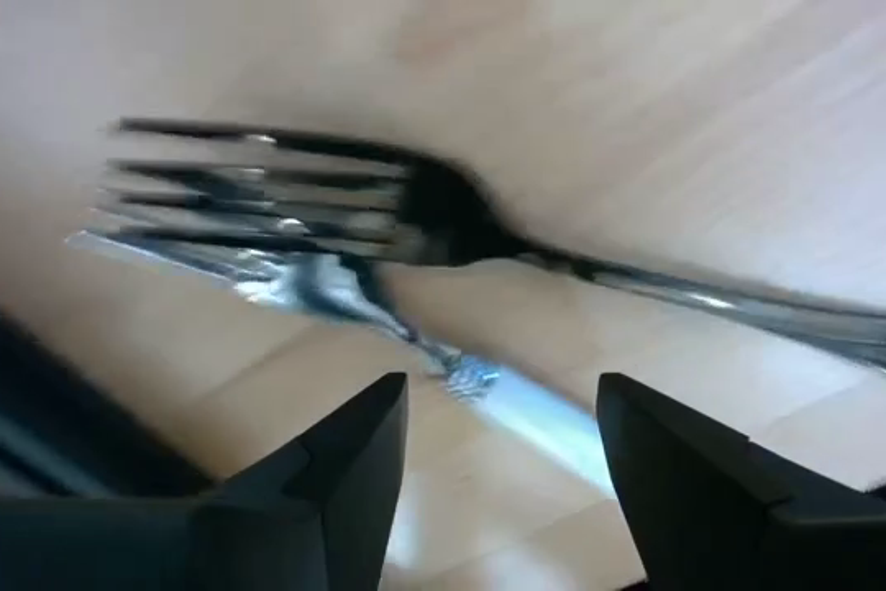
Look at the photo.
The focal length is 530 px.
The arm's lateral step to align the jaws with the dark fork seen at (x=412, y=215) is 1.8 centimeters to the left.
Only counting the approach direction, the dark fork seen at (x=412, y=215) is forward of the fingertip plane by 1.3 centimeters.
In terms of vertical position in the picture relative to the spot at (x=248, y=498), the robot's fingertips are further up.
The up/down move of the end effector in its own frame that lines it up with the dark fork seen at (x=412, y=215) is 3.4 centimeters up.
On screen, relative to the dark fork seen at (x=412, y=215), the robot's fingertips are lower.
